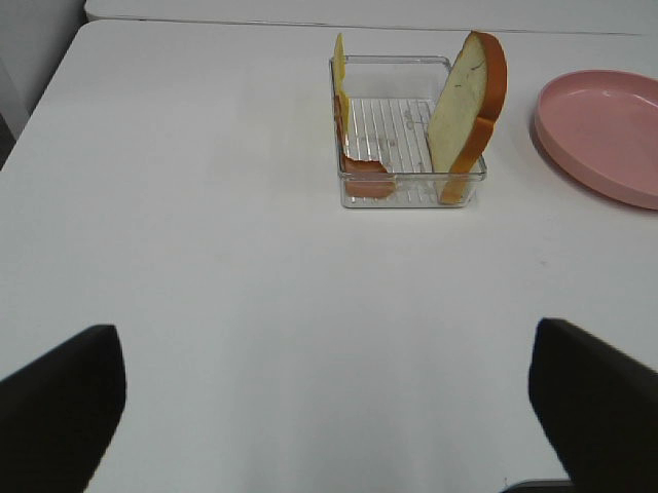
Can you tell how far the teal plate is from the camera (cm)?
not found

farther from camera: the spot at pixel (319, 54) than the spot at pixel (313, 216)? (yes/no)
yes

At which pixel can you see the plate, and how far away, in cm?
(606, 129), 56.8 cm

